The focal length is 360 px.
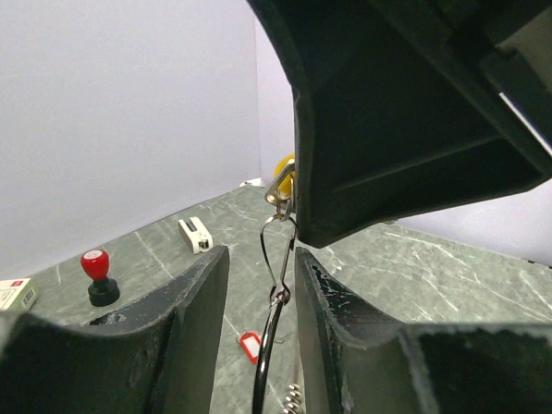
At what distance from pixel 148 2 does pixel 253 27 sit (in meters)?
0.267

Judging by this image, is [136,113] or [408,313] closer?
[408,313]

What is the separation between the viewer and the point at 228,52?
2.642 ft

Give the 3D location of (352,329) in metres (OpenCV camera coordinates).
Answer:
(0.015, 0.023, 0.068)

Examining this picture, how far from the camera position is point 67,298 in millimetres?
528

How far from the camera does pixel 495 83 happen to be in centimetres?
5.9

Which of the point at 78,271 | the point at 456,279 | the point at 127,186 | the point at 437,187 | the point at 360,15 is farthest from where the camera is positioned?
the point at 127,186

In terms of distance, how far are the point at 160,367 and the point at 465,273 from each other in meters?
0.584

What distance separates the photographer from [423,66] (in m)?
0.074

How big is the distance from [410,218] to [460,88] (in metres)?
0.731

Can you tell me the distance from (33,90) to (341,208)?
60.5 cm

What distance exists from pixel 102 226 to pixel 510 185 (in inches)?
28.40

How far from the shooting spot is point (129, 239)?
68.5cm

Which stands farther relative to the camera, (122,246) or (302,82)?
(122,246)

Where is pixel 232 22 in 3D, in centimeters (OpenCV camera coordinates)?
(-9.4, -40.1, 78.9)

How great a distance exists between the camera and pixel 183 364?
85 mm

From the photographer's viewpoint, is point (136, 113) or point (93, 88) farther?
point (136, 113)

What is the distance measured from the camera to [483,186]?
9.4 cm

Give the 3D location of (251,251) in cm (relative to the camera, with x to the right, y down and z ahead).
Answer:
(-4.4, 7.9, 63.6)

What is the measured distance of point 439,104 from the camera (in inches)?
3.16

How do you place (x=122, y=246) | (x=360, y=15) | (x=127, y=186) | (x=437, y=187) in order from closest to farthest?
(x=360, y=15)
(x=437, y=187)
(x=122, y=246)
(x=127, y=186)

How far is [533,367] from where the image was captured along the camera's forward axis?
0.102ft

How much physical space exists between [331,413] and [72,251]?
70.8 cm
